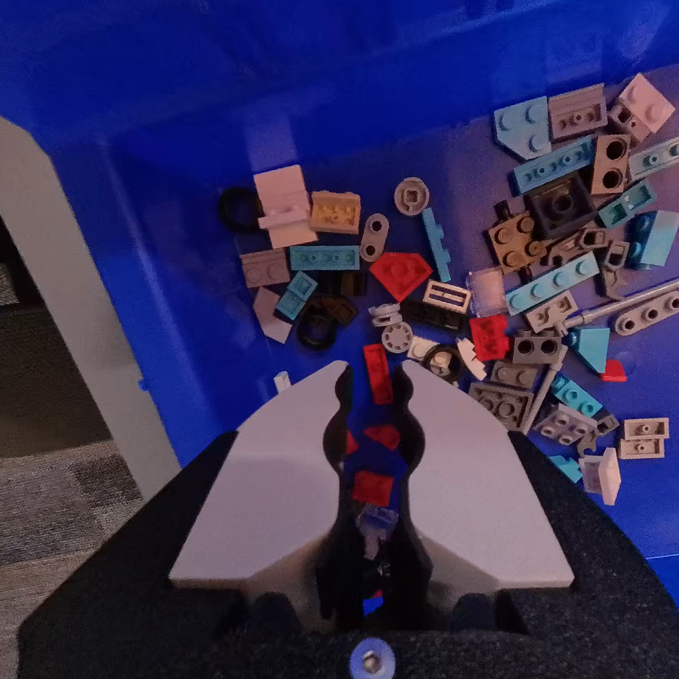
For the log: distance between point (208, 377) and the red plate at (378, 373)?
Options: 6.1 centimetres | 12.3 centimetres
6.1 centimetres
Find the real distance, not the image one, between point (105, 313) and the blue bin at (368, 48).
Options: 31.2 centimetres | 20.3 centimetres | 13.2 centimetres
13.2 centimetres
What is the distance between the camera and the red plate at (378, 373)?
Options: 14.8 centimetres | 10.2 centimetres
14.8 centimetres
Determine the additional camera distance of point (208, 377) over the blue bin at (368, 48).
Options: 2.7 centimetres | 1.3 centimetres
2.7 centimetres
